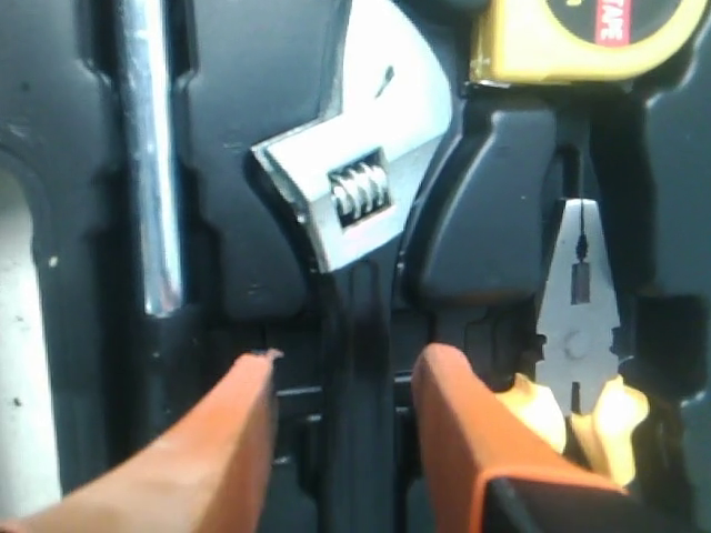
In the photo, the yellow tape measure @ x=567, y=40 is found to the right of the gripper.
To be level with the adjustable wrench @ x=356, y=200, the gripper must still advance 2.5cm.
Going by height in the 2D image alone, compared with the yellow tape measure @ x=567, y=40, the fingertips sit lower.
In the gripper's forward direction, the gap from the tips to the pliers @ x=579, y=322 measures 3.4cm.
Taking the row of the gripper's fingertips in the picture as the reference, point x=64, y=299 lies above it.
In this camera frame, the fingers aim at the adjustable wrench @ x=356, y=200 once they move up.
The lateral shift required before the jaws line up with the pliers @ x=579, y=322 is 6.4cm right.
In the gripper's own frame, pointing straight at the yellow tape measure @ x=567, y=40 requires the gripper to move up.
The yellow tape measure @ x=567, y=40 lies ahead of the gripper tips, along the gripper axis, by 4.0cm.
